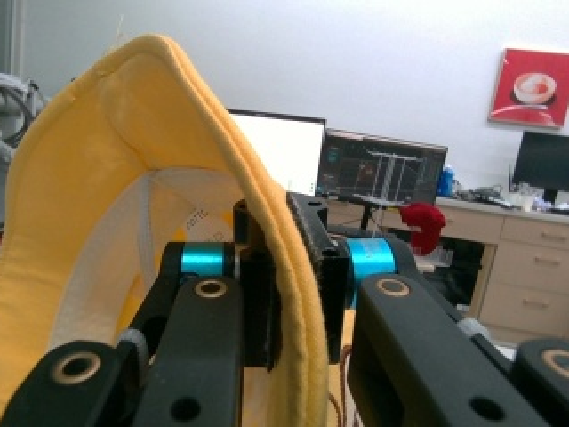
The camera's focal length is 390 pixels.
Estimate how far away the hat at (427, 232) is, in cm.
148.0
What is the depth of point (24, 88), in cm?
266.1
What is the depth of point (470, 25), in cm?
277.3
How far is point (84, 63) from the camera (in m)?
3.161
